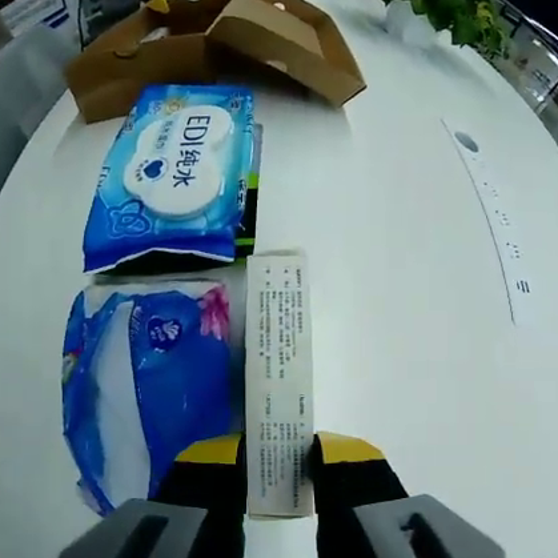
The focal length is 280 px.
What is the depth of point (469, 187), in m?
0.241
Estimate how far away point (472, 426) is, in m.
0.175
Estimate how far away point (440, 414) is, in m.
0.175
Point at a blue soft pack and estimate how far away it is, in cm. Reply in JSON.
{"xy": [137, 370], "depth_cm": 10.6}
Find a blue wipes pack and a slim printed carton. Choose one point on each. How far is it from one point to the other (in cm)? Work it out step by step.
Blue wipes pack: at (172, 171), depth ~ 16.3 cm
Slim printed carton: at (279, 378), depth ~ 11.2 cm
Offset across the image ~ 14.2 cm
Depth offset = 16.3 - 11.2 = 5.1 cm
Distance = sqrt(offset across the image**2 + depth offset**2) = sqrt(14.2**2 + 5.1**2) = 15.1 cm
